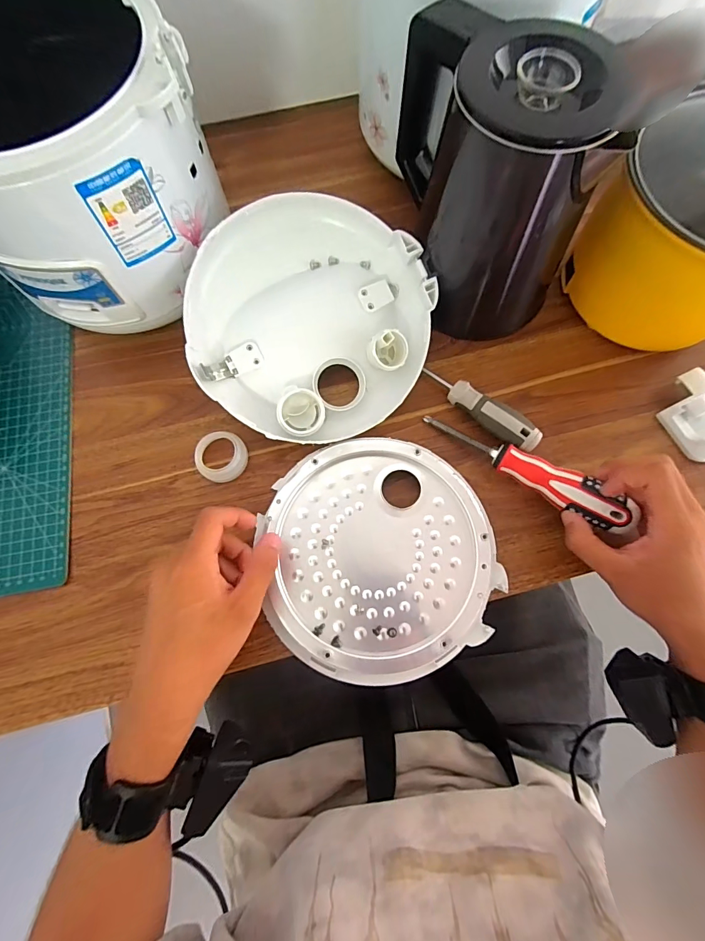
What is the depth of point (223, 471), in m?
0.350
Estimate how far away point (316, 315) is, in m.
0.339
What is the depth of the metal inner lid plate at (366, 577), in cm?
33.1
